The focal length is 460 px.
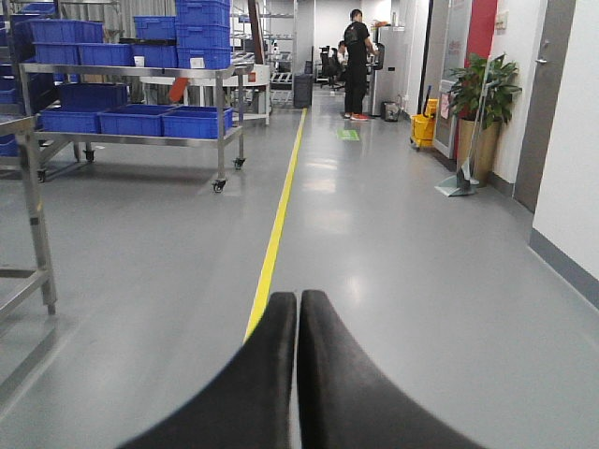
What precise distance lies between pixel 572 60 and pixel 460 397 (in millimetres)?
1774

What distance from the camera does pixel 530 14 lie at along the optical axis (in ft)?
10.871

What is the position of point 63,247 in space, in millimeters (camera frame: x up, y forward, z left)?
(-201, 2437, 1237)

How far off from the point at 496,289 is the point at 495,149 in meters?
1.925

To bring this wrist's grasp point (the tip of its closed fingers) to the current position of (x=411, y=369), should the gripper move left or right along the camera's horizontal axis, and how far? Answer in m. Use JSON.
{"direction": "right", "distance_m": 0.380}

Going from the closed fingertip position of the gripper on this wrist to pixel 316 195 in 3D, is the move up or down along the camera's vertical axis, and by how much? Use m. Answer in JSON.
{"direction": "up", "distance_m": 0.127}

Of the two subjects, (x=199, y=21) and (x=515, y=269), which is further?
(x=199, y=21)

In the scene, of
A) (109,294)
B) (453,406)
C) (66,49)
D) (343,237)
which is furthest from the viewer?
(66,49)

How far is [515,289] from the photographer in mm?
2142

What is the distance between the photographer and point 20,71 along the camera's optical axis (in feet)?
10.933

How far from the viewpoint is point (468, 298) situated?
2046 millimetres

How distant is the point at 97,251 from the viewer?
2411 millimetres

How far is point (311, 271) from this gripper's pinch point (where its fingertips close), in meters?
2.144

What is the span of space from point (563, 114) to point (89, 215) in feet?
8.978

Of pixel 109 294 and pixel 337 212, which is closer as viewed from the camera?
pixel 109 294

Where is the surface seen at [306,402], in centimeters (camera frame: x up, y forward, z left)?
(-4.0, 9.5, -0.1)

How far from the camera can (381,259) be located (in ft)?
7.894

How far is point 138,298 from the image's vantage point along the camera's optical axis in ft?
6.457

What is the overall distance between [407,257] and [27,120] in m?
1.807

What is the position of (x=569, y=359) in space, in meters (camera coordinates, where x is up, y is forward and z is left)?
(-0.537, 1.659, -0.958)

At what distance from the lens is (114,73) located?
3.277 m

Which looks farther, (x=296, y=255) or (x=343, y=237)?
(x=343, y=237)

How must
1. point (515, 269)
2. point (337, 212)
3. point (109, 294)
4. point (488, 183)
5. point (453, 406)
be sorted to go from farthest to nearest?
point (488, 183), point (337, 212), point (515, 269), point (109, 294), point (453, 406)

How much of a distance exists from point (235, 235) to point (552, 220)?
1688mm

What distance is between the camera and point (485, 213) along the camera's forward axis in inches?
122.77

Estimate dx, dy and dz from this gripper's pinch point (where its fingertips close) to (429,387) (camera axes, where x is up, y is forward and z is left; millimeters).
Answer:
(-547, 1381, -416)

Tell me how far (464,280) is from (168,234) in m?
1.605
